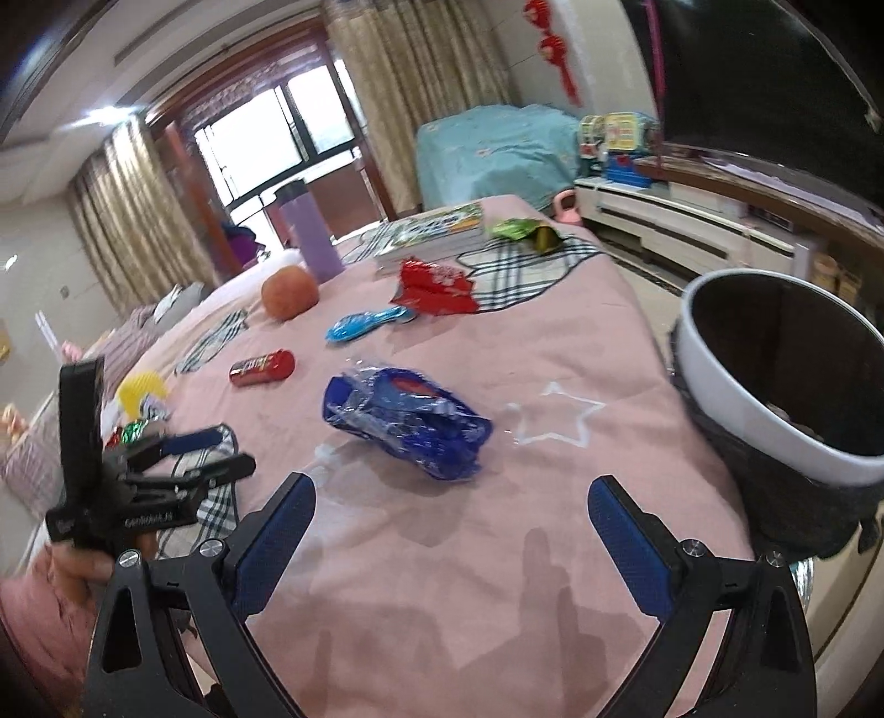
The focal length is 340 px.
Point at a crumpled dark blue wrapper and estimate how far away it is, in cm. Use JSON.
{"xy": [409, 423], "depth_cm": 16.3}
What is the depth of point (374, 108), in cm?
177.5
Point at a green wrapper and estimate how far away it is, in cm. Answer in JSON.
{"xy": [520, 230], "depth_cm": 39.0}
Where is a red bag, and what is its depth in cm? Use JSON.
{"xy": [437, 288], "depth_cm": 30.1}
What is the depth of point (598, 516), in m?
0.099
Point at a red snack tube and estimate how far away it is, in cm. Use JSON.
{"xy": [261, 368], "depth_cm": 33.4}
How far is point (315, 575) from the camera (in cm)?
15.3
